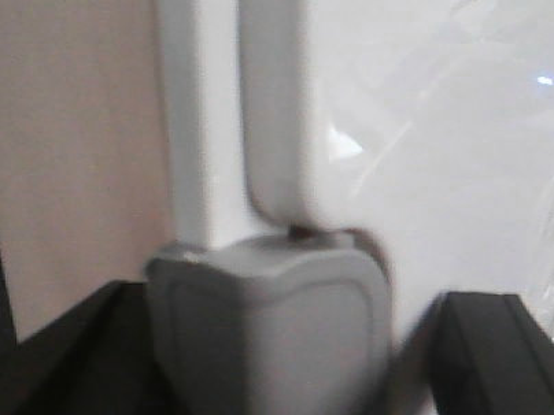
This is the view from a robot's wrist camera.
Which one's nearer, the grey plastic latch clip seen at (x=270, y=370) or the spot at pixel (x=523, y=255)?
The grey plastic latch clip seen at (x=270, y=370).

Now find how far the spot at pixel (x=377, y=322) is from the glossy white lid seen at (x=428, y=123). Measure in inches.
~1.2in.

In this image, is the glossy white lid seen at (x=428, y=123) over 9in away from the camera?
No.

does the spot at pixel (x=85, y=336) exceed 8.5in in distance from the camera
No.

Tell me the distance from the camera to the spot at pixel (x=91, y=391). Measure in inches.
~3.4in.

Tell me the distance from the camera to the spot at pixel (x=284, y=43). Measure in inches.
~3.1in.

